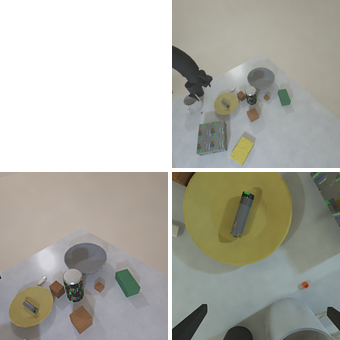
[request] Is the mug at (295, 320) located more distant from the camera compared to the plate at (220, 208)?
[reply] no
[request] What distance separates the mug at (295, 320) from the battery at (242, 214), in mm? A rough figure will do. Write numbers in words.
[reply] one hundred fifty-nine millimetres
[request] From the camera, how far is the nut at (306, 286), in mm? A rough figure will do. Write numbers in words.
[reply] two hundred fifty-two millimetres
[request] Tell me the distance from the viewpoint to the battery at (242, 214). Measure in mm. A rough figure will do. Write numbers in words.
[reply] two hundred sixteen millimetres
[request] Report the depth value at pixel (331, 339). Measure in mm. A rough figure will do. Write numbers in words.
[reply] one hundred seventy-four millimetres
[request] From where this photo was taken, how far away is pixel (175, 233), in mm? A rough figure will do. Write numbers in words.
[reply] two hundred thirty-two millimetres
